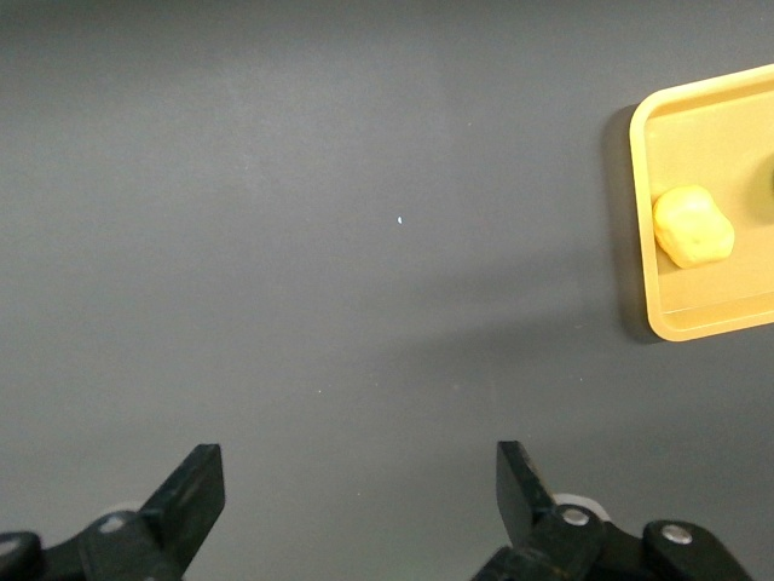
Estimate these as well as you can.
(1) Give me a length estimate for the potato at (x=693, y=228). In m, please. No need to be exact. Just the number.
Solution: 0.09
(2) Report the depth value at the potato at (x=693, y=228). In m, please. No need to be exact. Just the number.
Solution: 0.46
